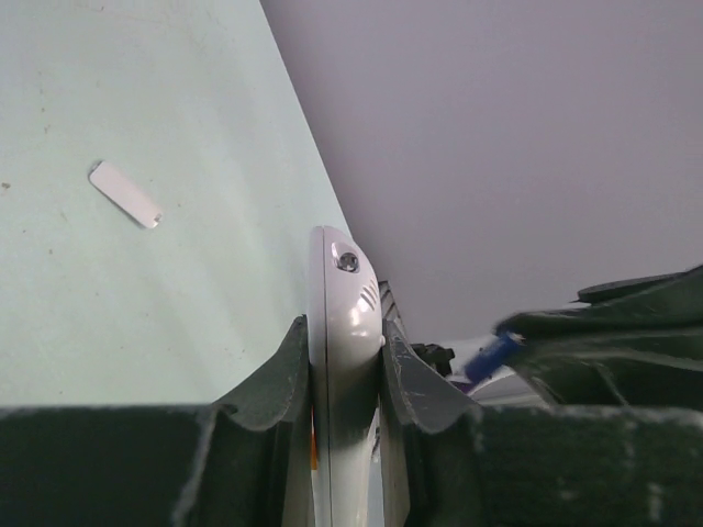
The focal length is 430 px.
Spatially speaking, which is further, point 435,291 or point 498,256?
point 435,291

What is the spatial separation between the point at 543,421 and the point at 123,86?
0.444 meters

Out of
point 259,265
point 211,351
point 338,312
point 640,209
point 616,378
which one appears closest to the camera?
point 338,312

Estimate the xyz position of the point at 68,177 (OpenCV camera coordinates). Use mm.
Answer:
(-207, -65, 306)

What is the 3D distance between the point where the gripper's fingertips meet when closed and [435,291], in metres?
0.697

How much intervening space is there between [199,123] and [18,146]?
0.206 metres

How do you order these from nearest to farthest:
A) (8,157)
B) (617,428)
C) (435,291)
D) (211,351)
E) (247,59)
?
(617,428) < (8,157) < (211,351) < (247,59) < (435,291)

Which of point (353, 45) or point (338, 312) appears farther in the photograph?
point (353, 45)

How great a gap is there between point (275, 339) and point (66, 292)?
235 mm

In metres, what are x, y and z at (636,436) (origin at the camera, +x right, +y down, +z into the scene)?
(0.022, 0.013, 0.033)

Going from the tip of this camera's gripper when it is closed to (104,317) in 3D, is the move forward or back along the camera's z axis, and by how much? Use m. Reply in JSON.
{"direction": "forward", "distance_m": 0.153}

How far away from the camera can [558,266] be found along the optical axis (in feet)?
2.439

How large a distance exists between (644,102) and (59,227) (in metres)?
0.751

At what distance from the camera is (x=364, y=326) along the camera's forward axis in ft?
0.350

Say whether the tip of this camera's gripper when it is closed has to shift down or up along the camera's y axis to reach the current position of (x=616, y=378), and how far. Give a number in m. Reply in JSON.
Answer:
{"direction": "down", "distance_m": 0.031}

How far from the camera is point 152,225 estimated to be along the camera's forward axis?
35.8 cm

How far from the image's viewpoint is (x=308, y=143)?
71.3 cm

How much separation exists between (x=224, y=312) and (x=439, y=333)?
1.731ft

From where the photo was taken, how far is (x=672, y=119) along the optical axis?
62.7 cm

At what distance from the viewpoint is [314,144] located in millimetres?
744

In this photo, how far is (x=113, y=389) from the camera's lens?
0.294 metres

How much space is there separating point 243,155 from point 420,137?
34.8 cm

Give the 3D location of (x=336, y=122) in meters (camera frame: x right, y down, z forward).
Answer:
(-0.034, -0.266, 0.787)

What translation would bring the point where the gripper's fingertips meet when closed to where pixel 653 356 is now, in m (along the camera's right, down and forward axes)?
(0.125, 0.019, 0.027)

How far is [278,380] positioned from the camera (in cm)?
9.2

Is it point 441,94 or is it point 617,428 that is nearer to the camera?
point 617,428

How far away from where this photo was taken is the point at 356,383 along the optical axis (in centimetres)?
10.8
